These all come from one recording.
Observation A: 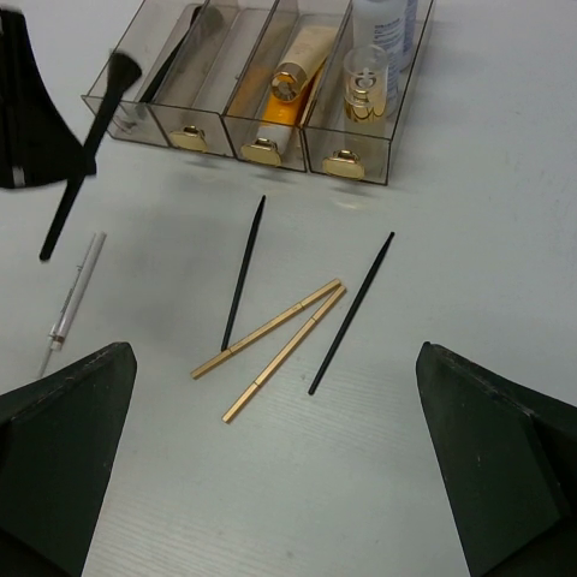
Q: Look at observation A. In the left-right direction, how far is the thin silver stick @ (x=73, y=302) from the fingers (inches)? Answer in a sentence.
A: With respect to the gripper tips, the lateral displacement of the thin silver stick @ (x=73, y=302) is 7.6 inches to the left.
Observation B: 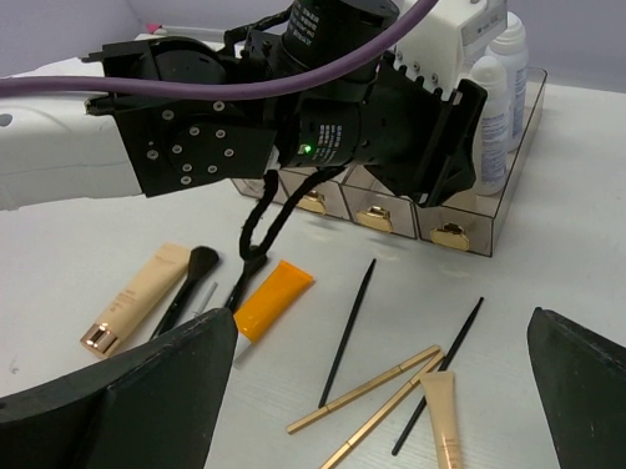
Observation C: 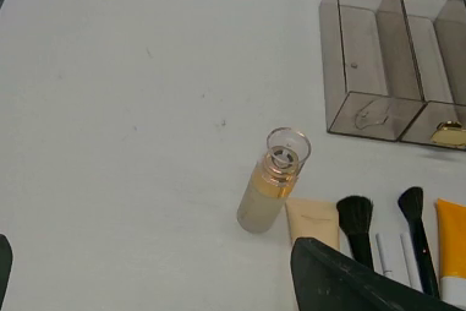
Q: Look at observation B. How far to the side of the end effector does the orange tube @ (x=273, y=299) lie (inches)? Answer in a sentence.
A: Laterally, the orange tube @ (x=273, y=299) lies away from the gripper tips by 4.2 inches to the left.
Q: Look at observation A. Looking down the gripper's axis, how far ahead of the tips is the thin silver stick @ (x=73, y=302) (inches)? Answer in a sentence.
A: The axial distance from the jaws to the thin silver stick @ (x=73, y=302) is 8.1 inches.
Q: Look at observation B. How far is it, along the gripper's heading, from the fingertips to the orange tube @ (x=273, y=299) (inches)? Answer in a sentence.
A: Only counting the approach direction, the orange tube @ (x=273, y=299) is forward of the fingertip plane by 7.9 inches.
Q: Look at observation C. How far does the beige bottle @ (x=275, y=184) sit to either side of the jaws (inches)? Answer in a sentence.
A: Laterally, the beige bottle @ (x=275, y=184) lies away from the gripper tips by 3.6 inches to the right.
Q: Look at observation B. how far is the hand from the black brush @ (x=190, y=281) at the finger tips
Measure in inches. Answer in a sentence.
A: From the end effector fingertips to the black brush @ (x=190, y=281) it is 17.0 inches.
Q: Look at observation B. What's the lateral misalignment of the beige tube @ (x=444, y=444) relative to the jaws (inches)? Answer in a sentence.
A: To line the gripper up with the beige tube @ (x=444, y=444), it needs to move 2.0 inches to the right.
